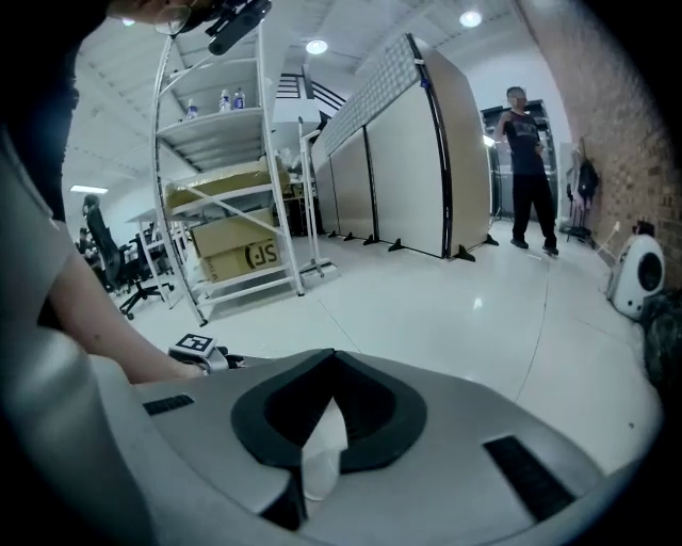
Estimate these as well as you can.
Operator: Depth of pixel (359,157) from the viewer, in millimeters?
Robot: 1594 mm
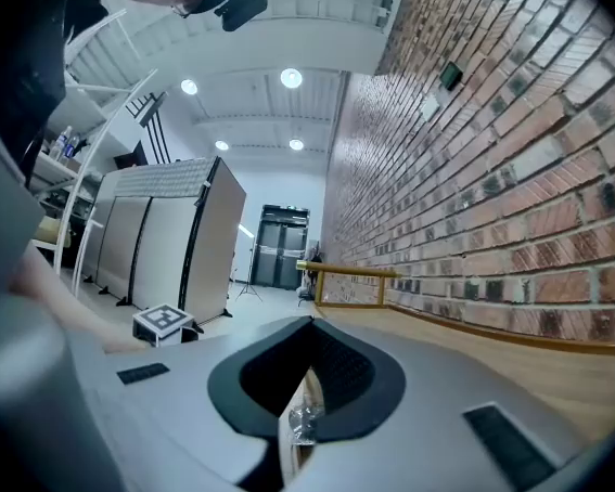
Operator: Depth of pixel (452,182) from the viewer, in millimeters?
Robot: 377 mm
